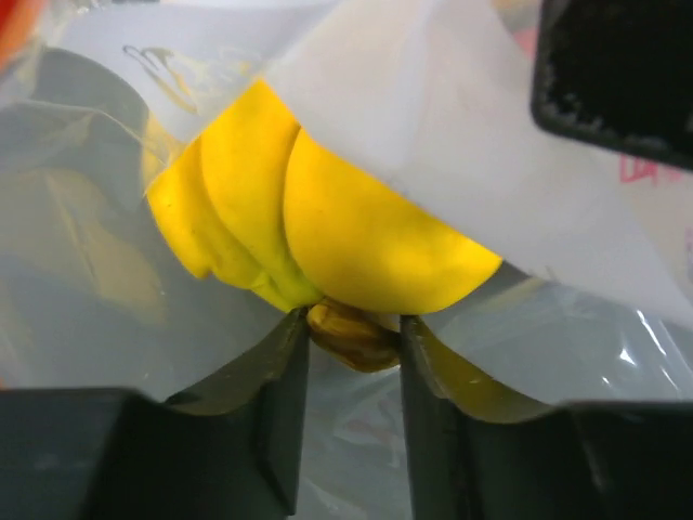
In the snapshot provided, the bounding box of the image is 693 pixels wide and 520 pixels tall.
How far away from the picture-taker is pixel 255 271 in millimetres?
139

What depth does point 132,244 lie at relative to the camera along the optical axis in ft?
0.607

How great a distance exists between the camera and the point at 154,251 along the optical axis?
185 millimetres

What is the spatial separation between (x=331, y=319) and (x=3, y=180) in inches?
6.62

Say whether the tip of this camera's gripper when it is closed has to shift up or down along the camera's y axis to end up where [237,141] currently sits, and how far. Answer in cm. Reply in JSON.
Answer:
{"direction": "up", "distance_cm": 5.4}

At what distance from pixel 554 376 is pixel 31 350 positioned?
22.2cm

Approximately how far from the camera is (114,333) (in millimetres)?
175

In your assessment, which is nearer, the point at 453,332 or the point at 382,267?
the point at 382,267

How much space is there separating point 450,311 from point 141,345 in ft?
0.437

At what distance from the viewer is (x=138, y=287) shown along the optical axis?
0.592 feet

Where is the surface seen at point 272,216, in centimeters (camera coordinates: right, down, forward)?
(-2.4, -1.3, 12.5)

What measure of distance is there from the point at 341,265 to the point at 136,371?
0.110 m

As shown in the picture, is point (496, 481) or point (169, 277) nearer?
point (496, 481)

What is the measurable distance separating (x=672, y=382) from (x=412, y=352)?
0.160 metres

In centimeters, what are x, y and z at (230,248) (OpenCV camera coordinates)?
(-4.0, -0.4, 13.7)

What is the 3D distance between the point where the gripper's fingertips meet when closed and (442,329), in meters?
0.056

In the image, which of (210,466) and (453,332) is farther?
(453,332)

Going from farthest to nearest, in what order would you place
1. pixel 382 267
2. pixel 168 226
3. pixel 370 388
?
pixel 370 388
pixel 168 226
pixel 382 267

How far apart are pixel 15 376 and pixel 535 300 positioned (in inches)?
8.77

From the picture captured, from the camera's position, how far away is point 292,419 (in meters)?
0.105

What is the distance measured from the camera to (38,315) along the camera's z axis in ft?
0.570

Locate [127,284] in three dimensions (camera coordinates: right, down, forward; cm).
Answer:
(-9.6, 1.0, 18.0)

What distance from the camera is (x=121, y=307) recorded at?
0.178 m

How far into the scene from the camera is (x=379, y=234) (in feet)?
0.364

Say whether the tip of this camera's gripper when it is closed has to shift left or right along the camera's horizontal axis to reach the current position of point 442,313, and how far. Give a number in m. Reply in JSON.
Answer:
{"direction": "right", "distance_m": 0.039}

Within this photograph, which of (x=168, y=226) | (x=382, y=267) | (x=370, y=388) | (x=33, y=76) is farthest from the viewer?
(x=33, y=76)

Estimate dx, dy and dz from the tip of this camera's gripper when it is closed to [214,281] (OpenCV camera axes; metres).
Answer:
(-0.061, -0.010, 0.035)
